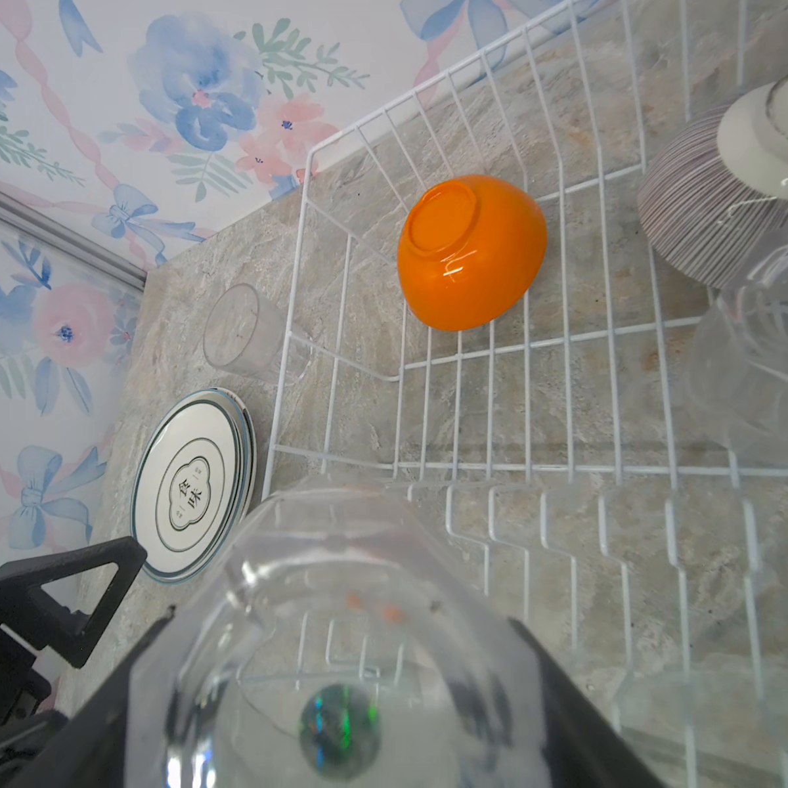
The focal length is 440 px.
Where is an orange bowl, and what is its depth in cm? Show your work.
Pixel: (473, 236)
Edges: (402, 232), (535, 276)
Span in pixels = √((535 - 402)² + (276 - 232)²) = 140 px
Real span ≈ 10.0 cm
Depth = focal length · real span / span in pixels = 440 · 10.0 / 140 = 31.4 cm
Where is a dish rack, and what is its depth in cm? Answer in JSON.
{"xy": [766, 611], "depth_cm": 22.3}
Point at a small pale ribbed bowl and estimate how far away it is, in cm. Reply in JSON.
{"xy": [705, 217], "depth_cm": 22.6}
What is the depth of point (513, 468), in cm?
31.5
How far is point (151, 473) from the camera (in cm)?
53.7
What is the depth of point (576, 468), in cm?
29.0
